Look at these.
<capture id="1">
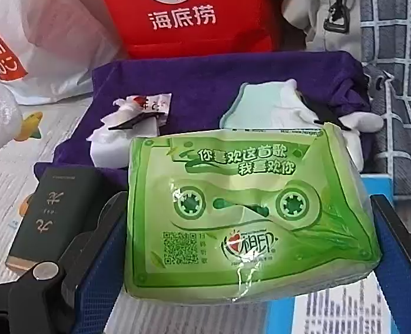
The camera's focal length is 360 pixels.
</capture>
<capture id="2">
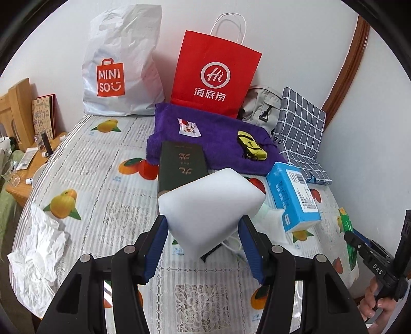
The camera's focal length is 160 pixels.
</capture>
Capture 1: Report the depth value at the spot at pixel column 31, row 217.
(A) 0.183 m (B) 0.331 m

(B)

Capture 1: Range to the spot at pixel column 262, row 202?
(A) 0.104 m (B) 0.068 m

(A)

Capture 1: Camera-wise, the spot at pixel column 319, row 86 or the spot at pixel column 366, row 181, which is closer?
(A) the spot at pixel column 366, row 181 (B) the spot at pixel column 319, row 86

(A)

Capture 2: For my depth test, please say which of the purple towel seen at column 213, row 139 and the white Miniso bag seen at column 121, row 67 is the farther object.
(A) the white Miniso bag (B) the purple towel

(B)

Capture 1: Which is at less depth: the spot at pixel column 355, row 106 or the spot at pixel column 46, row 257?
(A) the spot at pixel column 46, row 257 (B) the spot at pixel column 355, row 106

(A)

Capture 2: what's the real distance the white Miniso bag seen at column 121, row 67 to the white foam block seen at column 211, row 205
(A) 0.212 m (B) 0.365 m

(B)

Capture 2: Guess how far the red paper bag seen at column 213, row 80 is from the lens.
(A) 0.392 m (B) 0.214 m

(A)

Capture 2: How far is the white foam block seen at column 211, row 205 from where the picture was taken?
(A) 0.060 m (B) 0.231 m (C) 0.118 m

(C)

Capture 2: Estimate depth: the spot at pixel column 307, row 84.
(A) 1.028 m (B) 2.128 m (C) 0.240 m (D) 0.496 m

(D)

